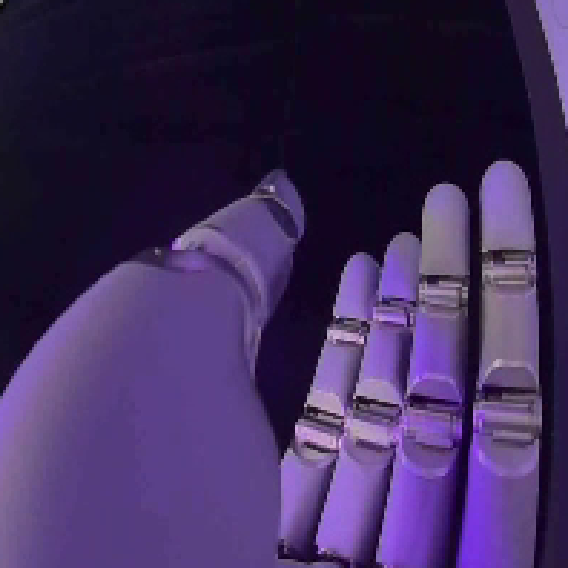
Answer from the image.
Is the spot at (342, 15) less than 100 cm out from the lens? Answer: yep
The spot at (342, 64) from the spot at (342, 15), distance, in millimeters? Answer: Somewhere around 127 mm.
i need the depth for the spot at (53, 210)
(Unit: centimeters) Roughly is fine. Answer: 80 cm from the camera.
